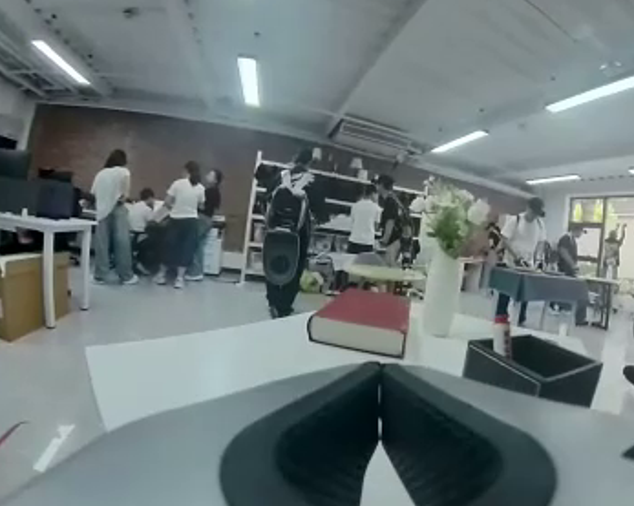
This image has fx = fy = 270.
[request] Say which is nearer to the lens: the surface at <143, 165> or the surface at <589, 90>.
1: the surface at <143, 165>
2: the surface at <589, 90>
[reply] 2
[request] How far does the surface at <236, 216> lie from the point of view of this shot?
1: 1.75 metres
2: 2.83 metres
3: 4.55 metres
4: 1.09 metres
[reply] 3
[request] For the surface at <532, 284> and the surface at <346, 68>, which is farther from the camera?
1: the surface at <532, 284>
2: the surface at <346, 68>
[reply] 2
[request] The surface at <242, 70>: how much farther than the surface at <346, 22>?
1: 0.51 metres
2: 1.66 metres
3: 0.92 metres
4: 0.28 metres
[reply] 1
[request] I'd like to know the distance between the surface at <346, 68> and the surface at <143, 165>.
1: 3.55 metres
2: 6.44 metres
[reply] 1
